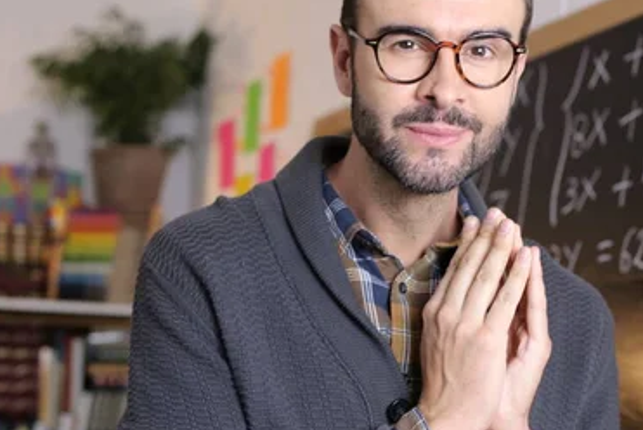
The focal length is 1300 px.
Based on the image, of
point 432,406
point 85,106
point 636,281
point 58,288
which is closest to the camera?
point 432,406

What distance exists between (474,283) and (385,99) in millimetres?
214

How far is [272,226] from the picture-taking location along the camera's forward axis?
145cm

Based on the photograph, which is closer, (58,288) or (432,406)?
(432,406)

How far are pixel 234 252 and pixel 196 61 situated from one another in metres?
3.73

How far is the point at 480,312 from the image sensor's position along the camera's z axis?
4.32 feet

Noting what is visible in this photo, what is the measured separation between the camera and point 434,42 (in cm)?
136

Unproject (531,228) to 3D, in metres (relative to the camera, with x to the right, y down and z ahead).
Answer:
(0.44, 0.03, 2.76)

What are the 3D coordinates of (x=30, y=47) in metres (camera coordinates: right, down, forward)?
(-1.14, -0.66, 5.16)

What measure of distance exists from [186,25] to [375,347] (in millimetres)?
4130

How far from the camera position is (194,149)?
17.5 feet

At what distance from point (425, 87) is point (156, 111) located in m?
3.75

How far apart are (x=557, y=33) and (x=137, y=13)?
2.87m

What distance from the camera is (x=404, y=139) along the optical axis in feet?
4.46

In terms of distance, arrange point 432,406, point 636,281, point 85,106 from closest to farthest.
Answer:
point 432,406, point 636,281, point 85,106

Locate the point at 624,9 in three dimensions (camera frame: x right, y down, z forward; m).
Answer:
(0.58, -0.40, 2.50)

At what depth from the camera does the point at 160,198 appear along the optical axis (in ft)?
16.9

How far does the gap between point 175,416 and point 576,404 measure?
0.46 meters

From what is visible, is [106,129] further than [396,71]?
Yes

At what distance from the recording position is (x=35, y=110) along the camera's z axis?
16.9ft

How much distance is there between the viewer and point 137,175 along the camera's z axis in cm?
490

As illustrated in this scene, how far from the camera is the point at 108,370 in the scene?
13.9 feet
